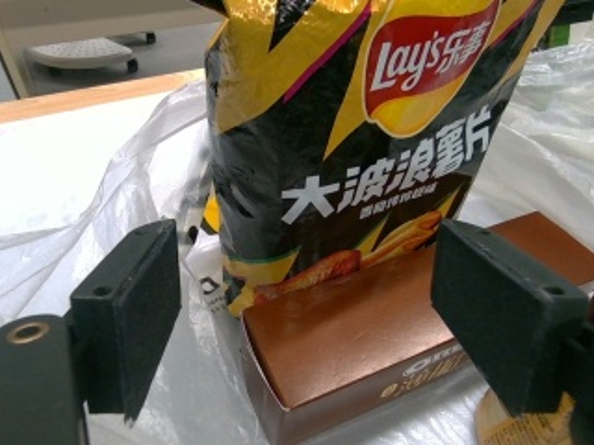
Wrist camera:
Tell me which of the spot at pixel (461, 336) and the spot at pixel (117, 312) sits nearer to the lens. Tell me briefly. The spot at pixel (117, 312), by the look of it.
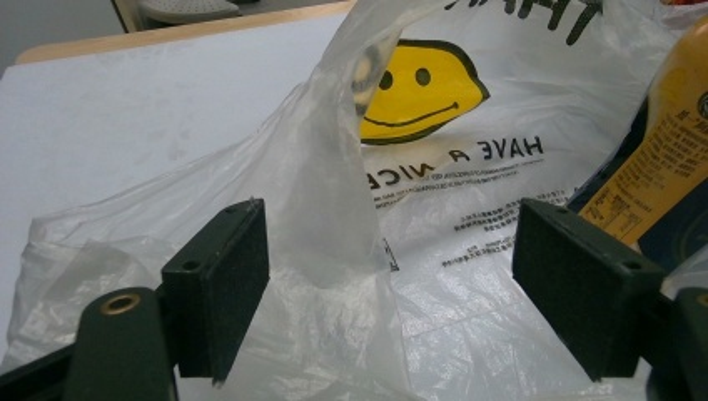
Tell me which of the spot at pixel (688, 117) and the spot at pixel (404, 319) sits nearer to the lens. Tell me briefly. The spot at pixel (688, 117), by the look of it.
